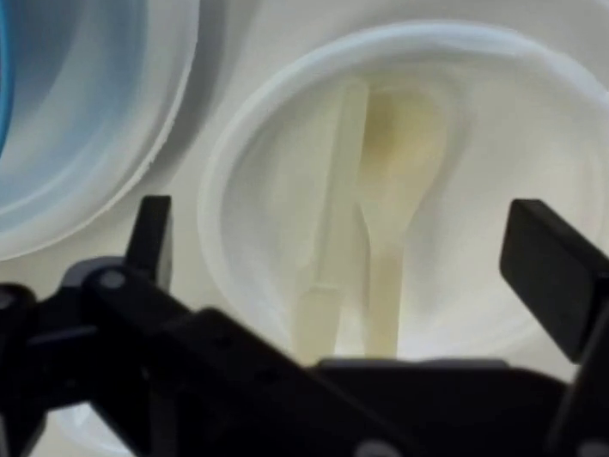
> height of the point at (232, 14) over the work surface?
0.0 centimetres
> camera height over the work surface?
20.0 centimetres
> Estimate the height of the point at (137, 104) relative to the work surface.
1.8 centimetres
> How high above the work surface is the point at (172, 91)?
1.7 centimetres
